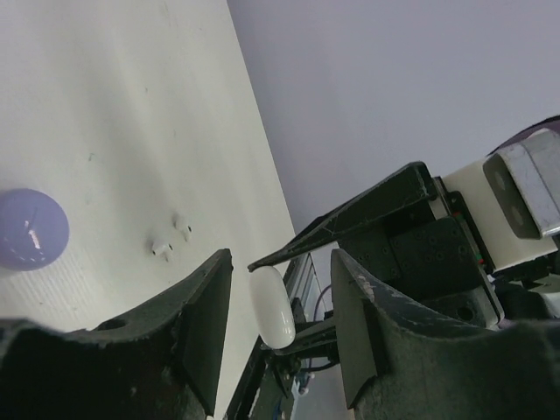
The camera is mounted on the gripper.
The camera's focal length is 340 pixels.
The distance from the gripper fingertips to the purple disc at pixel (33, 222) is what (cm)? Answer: 15.5 cm
